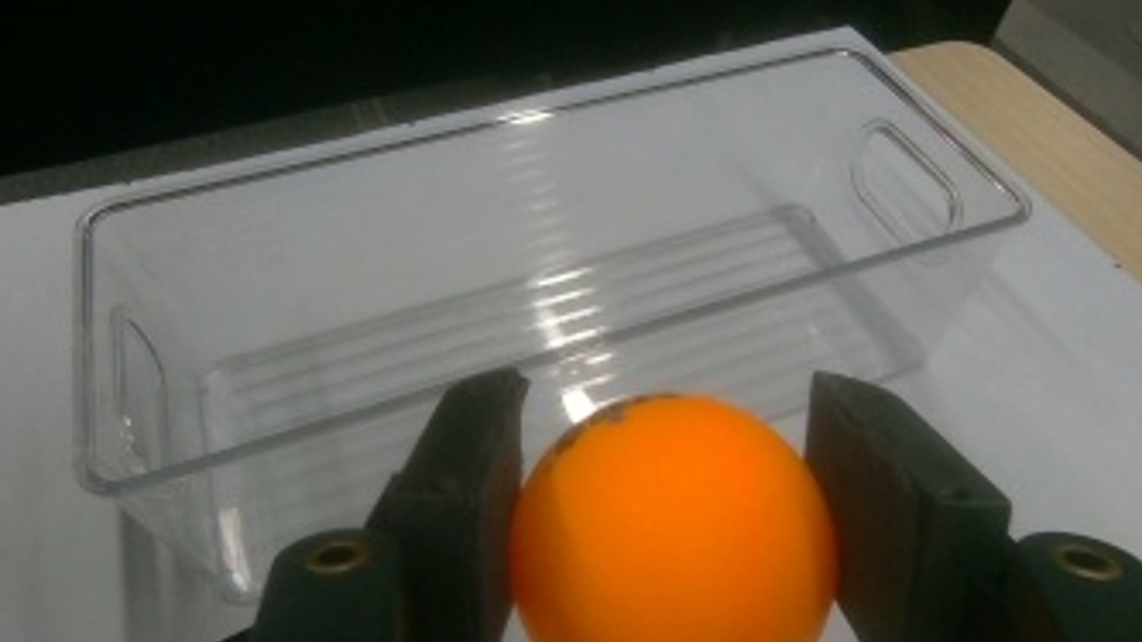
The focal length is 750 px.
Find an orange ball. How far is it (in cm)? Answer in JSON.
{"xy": [673, 540], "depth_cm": 6.6}
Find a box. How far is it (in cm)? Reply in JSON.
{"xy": [711, 224], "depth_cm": 31.4}
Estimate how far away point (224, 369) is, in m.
0.264
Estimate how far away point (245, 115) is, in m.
1.271
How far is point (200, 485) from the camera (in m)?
0.165
